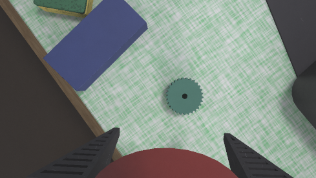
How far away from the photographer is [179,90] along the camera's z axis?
0.818ft

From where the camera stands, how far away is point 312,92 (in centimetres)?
22.6

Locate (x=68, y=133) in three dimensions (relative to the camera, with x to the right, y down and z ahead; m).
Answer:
(-0.276, 0.138, 0.709)

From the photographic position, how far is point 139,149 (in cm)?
27.2

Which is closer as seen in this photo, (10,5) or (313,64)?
(313,64)

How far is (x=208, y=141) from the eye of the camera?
0.887ft

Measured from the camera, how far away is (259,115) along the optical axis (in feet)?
0.881

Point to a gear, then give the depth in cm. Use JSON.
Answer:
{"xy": [190, 98], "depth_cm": 24.9}

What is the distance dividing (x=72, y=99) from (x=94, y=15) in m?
0.697

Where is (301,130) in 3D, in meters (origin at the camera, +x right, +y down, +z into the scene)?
(0.183, 0.053, 0.267)

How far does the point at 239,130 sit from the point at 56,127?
0.567m

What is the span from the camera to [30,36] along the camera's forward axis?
884 millimetres

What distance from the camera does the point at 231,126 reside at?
270 millimetres

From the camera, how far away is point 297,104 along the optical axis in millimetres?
260

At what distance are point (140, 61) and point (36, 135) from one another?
432mm

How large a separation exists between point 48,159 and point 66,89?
0.381 metres

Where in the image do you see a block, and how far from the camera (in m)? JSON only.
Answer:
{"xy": [96, 42], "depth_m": 0.246}
